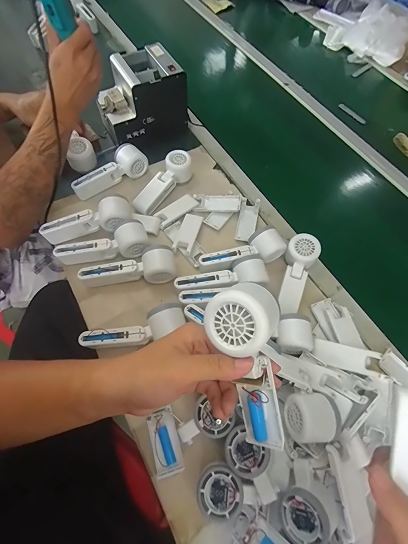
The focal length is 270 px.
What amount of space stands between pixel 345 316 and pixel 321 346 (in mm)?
77

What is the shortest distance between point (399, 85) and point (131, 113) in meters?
0.88

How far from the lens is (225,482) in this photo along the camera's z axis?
34.9cm

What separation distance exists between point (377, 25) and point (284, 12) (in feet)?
1.15

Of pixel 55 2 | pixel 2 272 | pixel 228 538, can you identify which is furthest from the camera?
pixel 2 272

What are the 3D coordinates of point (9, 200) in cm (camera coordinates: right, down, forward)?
(-31.8, -11.7, 45.0)

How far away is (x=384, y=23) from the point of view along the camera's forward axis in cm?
90.2

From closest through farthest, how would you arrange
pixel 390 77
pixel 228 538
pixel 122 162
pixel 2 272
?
pixel 228 538
pixel 122 162
pixel 2 272
pixel 390 77

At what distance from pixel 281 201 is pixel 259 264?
0.34m

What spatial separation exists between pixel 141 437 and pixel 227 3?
4.677 ft

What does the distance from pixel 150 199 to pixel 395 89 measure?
922 mm

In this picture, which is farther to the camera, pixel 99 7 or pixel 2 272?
pixel 99 7

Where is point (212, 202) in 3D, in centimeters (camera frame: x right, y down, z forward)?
(1.9, -15.1, 60.2)

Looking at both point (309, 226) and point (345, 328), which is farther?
point (309, 226)

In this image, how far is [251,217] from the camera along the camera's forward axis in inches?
22.93

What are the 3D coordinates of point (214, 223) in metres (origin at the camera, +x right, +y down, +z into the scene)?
(0.022, -0.103, 0.587)

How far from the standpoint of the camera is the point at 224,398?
26.5 centimetres

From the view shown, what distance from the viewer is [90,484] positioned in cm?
46.3

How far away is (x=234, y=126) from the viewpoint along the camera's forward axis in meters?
0.93

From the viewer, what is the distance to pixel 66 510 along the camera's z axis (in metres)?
0.44

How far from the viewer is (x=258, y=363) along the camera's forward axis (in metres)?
0.25

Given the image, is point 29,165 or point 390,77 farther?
point 390,77

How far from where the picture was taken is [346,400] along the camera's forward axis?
0.40 meters
